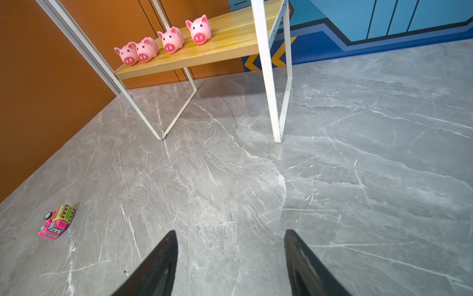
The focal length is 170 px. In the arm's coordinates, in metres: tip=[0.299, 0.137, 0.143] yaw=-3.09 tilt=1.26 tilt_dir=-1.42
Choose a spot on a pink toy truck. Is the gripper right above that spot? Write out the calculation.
Pink toy truck: at (56, 221)
Going straight down, the gripper lands at: (264, 276)
Gap right in the image: about -0.371 m
Gap up in the image: about 0.092 m
Image right, in the arm's axes = (cos(yaw), sin(yaw)) = (cos(-3.09), sin(-3.09)) = (-0.999, -0.052)
Image up, in the arm's axes = (-sin(yaw), cos(yaw)) = (0.052, -0.999)
Move = gap right * image right + gap up * image up = -0.371 * (-0.999, -0.052) + 0.092 * (0.052, -0.999) = (0.375, -0.073) m
Target = tip + move = (0.299, 0.137) + (0.375, -0.073) = (0.674, 0.064) m
Distance to move = sqrt(0.375^2 + (-0.073)^2) = 0.382 m
Lined up (within 0.02 m)? 0.382 >= 0.02, so no
